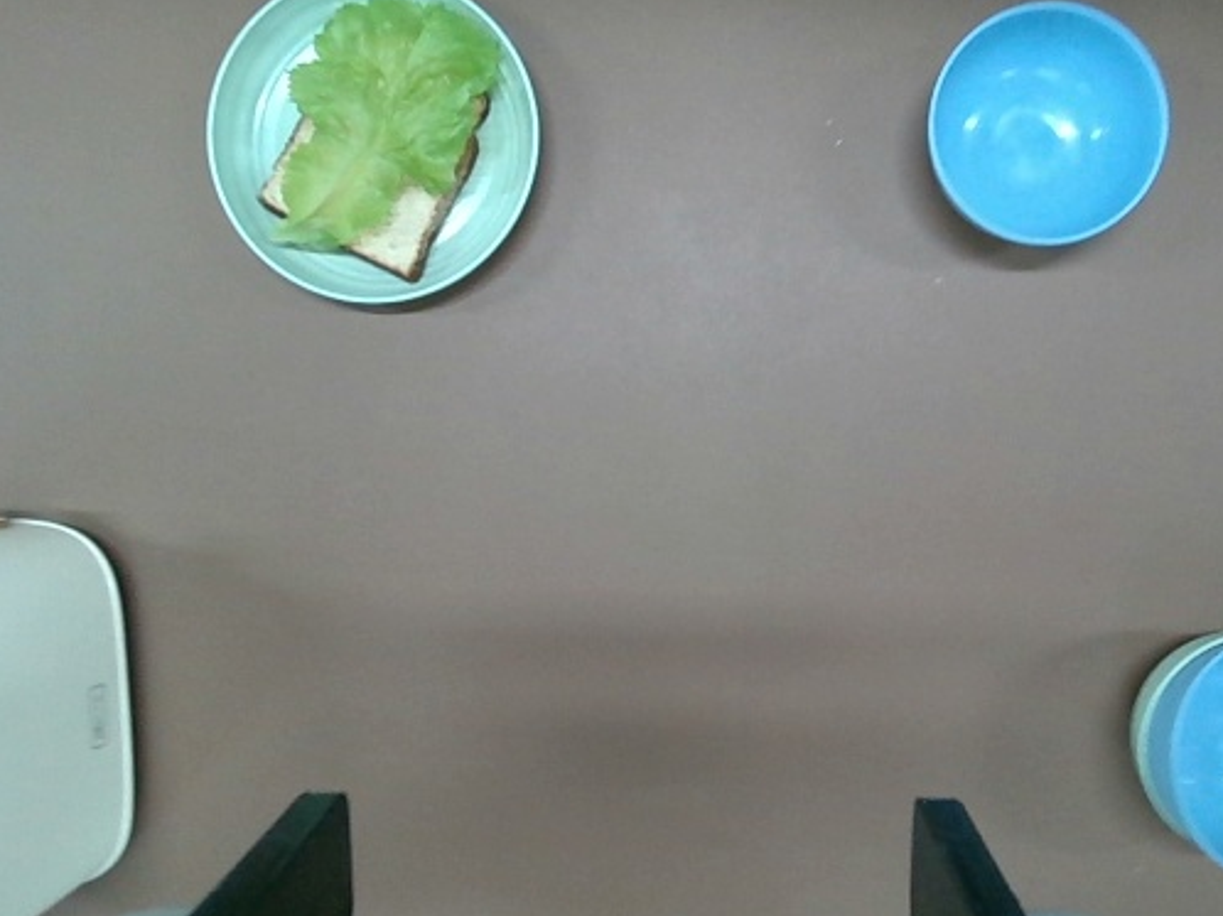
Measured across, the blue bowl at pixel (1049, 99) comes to 0.13 meters.
